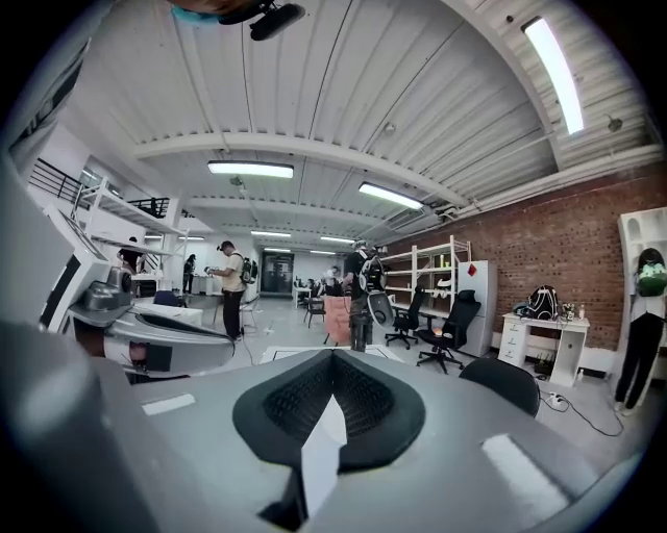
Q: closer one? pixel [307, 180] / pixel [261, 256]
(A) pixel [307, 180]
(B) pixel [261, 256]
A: (A) pixel [307, 180]
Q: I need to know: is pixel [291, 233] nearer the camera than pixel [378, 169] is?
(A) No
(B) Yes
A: (A) No
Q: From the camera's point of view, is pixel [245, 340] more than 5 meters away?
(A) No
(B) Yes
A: (A) No
